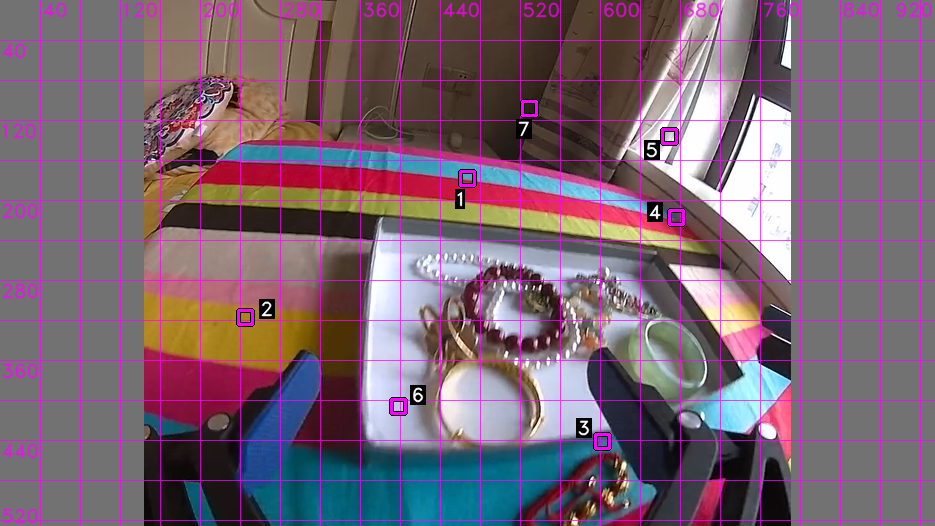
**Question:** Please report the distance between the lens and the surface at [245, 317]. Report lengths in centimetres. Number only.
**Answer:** 17.1

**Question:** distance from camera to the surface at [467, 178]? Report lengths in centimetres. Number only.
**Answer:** 42.7

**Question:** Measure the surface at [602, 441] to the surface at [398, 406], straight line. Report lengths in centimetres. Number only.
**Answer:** 12.4

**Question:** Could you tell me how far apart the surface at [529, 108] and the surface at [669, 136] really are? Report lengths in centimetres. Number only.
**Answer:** 55.0

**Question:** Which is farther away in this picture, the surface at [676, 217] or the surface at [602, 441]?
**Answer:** surface at [676, 217]

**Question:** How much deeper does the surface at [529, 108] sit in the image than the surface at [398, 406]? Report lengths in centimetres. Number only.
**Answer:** 94.9

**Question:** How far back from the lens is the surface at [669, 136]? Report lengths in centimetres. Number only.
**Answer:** 72.7

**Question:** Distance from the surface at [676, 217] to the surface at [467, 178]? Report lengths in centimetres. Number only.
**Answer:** 46.5

